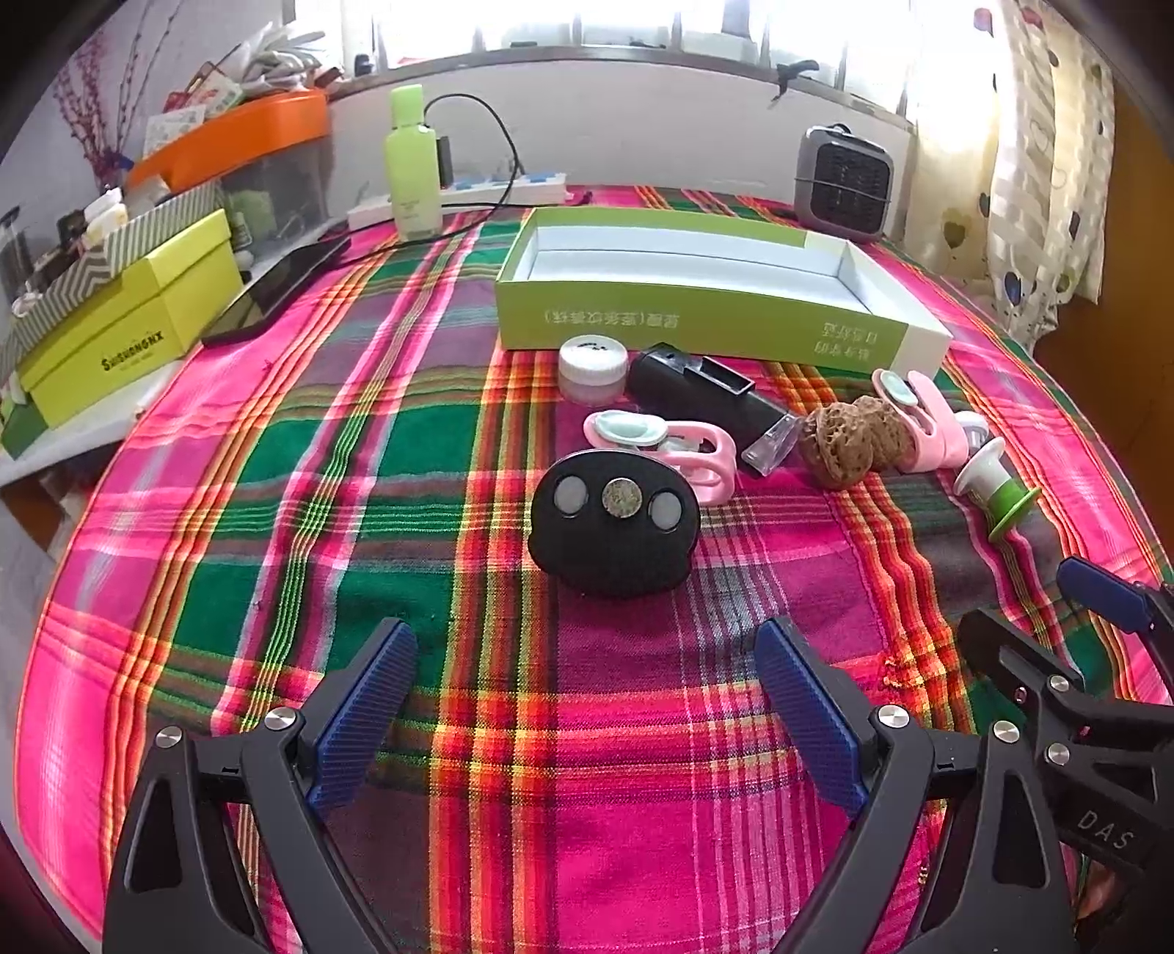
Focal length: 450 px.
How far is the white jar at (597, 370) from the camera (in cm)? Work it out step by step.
True span: about 2.7 cm
Edge pixels: (558, 369), (627, 371)
Apparent span = sqrt((627 - 558)^2 + (371 - 369)^2) = 69 px
Depth = focal length * true span / apparent span = 450 * 2.7 / 69 = 17.6 cm
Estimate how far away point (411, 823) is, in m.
0.082
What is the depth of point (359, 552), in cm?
13.3
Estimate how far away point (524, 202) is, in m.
0.406
